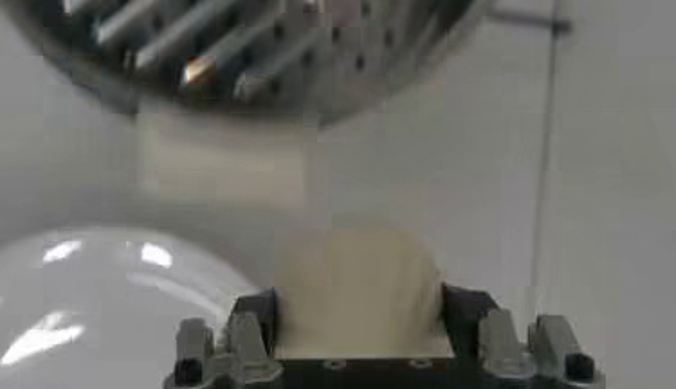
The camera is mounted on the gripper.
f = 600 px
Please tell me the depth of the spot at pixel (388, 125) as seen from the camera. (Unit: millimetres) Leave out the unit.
510
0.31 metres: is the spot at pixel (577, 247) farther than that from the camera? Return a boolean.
true
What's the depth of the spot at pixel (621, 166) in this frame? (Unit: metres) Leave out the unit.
0.561
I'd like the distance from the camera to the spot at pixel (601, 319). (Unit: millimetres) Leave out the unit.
558
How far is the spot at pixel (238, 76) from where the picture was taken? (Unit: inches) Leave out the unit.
13.3
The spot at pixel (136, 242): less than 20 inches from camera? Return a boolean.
true
